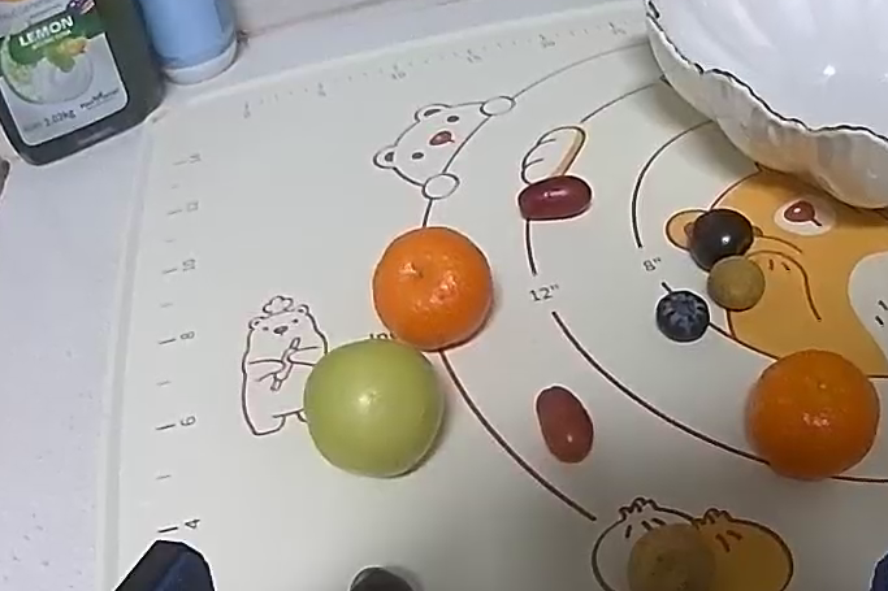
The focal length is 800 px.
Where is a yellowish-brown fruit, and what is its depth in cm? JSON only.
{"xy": [670, 569], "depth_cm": 23.4}
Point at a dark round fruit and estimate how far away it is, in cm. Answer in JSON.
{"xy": [722, 234], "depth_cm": 33.6}
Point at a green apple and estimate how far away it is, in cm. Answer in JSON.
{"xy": [373, 407], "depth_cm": 25.8}
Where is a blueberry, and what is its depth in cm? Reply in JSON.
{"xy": [683, 316], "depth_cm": 31.4}
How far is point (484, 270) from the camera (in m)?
0.31
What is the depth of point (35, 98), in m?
0.42
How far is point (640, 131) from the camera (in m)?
0.43
